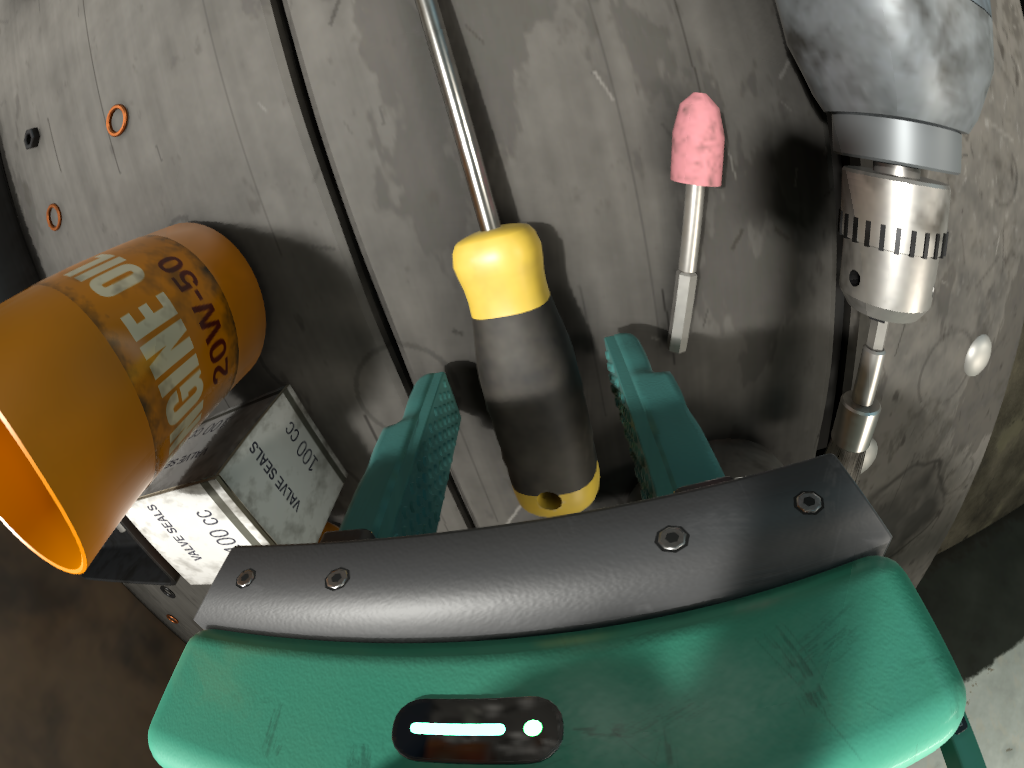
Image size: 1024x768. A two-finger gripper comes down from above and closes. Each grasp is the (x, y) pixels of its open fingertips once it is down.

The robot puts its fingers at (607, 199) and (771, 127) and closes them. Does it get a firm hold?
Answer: Yes

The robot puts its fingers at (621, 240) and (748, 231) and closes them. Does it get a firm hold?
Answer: Yes

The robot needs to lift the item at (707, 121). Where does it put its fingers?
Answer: [[646, 226], [727, 233]]

